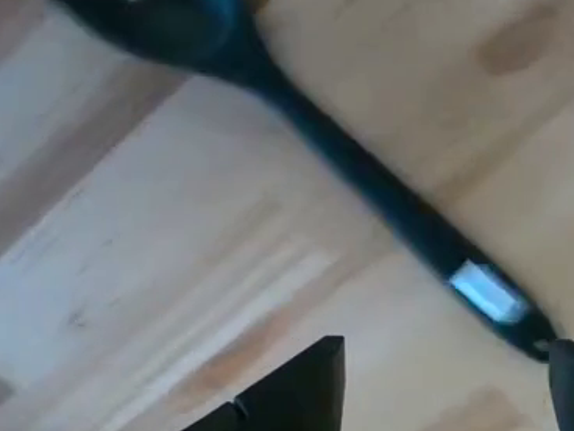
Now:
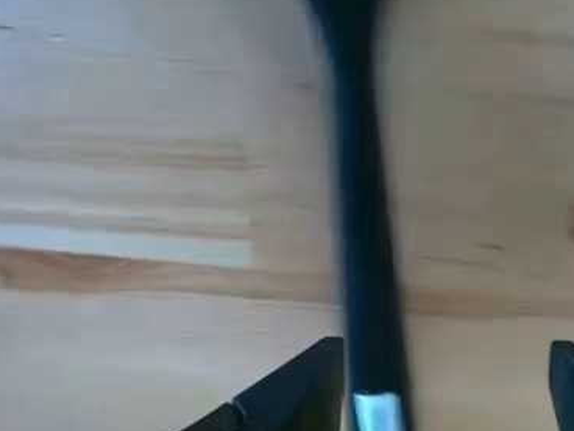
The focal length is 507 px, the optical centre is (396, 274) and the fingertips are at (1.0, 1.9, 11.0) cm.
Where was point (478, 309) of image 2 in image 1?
[485, 168]
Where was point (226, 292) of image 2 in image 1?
[335, 289]
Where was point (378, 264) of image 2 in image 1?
[399, 192]
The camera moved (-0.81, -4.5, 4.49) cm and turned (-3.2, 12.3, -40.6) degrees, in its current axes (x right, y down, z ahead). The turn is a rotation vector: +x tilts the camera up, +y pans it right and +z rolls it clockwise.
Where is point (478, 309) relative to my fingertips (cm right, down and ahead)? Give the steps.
Match in image 1: (485, 168)
Lens distortion: small
Without the rotation = (485, 168) rotated by (3.2, -12.3, 40.6) degrees = (440, 189)
Parallax in y = 189 − 309 = -120 px
Pixels from centre = 189 − 274 = -85 px
Depth = (focal length × move down − pixels from centre × move ahead) / parallax = (507 × (-4.5) − (-85) × 4.49) / (-120) = (-2281.5 − (-381.65)) / (-120) = -1899.85 / (-120) = 15.8 cm
Right of the camera = (x − centre x) × depth / focal length = (478 − 396) × 15.8 / 507 = 2.6 cm
Down from the camera = (y − centre y) × depth / focal length = (309 − 274) × 15.8 / 507 = 1.1 cm
From the fingertips = (right, down, depth) − fingertips = (2.6, 1.1, 15.8) − (1.0, 1.9, 11.0) = (1.6, -0.8, 4.8) cm
Would the fingertips close on that exact spot? no
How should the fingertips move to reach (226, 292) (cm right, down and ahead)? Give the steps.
Match in image 1: (335, 289)
Lens distortion: small
Without the rotation = (335, 289) rotated by (3.2, -12.3, 40.6) degrees = (244, 179)
Parallax in y = 179 − 292 = -113 px
Pixels from centre = 179 − 274 = -95 px
Depth = (focal length × move down − pixels from centre × move ahead) / parallax = (507 × (-4.5) − (-95) × 4.49) / (-113) = (-2281.5 − (-426.55)) / (-113) = -1854.95 / (-113) = 16.4 cm
Right of the camera = (x − centre x) × depth / focal length = (226 − 396) × 16.4 / 507 = -5.5 cm
Down from the camera = (y − centre y) × depth / focal length = (292 − 274) × 16.4 / 507 = 0.6 cm
From the fingertips = (right, down, depth) − fingertips = (-5.5, 0.6, 16.4) − (1.0, 1.9, 11.0) = (-6.5, -1.3, 5.4) cm
Would the fingertips close on that exact spot? no
